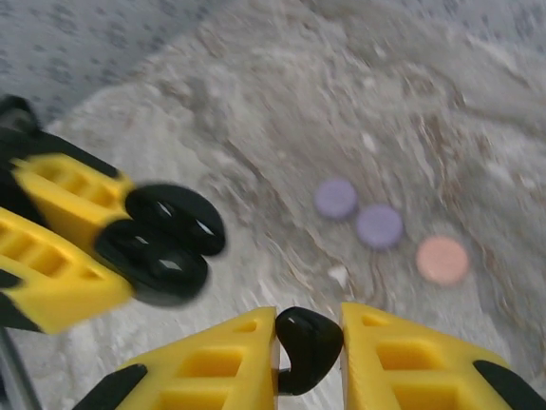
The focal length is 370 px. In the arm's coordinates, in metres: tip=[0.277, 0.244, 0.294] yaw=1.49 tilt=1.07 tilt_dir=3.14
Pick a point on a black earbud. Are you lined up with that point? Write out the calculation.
Black earbud: pixel (307, 343)
Where the gripper would land if it went straight down: (309, 322)
Offset right in the image ≈ 0.001 m
Offset up in the image ≈ -0.007 m
Image right, in the arm's axes = (cos(yaw), sin(yaw)) = (cos(1.49), sin(1.49)) = (0.081, 0.997)
Image up, in the arm's axes = (-sin(yaw), cos(yaw)) = (-0.997, 0.081)
Move = offset right * image right + offset up * image up = 0.001 * (0.081, 0.997) + (-0.007) * (-0.997, 0.081) = (0.007, 0.000) m
Target = tip + move = (0.277, 0.244) + (0.007, 0.000) = (0.284, 0.244) m
Length of the move = sqrt(0.007^2 + 0.000^2) = 0.007 m
Lined up (within 0.02 m)? 0.007 < 0.02, so yes
